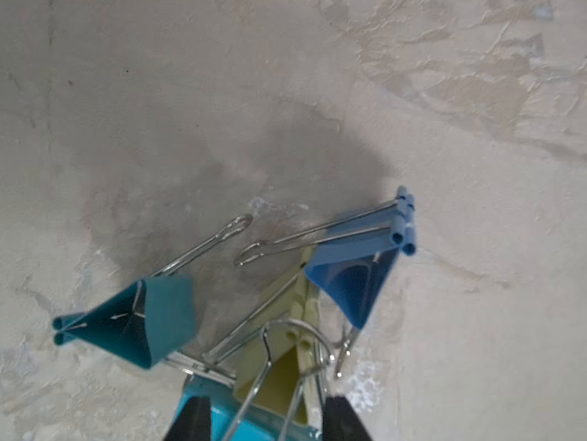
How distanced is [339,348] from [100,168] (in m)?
0.121

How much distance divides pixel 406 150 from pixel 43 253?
15.6 cm

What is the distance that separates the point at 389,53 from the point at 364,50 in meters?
0.011

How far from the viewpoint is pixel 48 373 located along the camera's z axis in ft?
0.490

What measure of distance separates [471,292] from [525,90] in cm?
8.2

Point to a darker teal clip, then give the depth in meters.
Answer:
[152, 319], 0.117 meters

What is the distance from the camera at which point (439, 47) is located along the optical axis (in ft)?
0.515

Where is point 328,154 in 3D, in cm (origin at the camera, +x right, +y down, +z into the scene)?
(1.4, -2.6, 15.5)

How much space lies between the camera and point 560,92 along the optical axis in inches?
6.29

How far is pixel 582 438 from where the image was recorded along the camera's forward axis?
0.526 feet

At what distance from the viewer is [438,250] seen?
0.157 meters

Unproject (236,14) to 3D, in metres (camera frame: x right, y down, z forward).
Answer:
(-0.025, -0.082, 0.153)

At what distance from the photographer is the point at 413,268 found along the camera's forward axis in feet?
0.514

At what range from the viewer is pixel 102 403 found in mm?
150

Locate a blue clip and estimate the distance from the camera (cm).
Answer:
(354, 278), 11.5 cm

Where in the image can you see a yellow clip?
(283, 375)

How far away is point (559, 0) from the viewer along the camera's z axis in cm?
16.0
